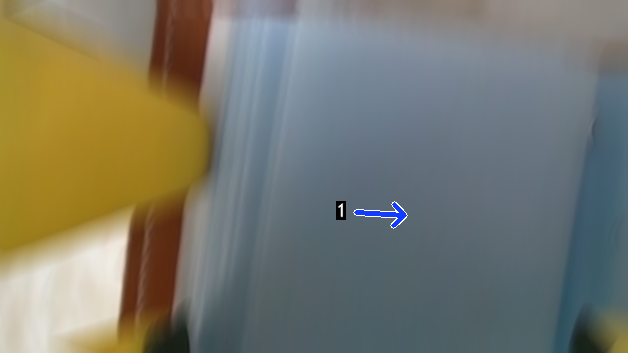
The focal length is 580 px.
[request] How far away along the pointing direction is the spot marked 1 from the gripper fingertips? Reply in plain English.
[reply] About 1.1 cm along the axis.
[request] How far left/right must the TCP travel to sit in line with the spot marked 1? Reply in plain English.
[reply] Looks like 0.4 cm to the right.
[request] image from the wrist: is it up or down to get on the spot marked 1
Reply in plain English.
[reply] Up from the camera's view.
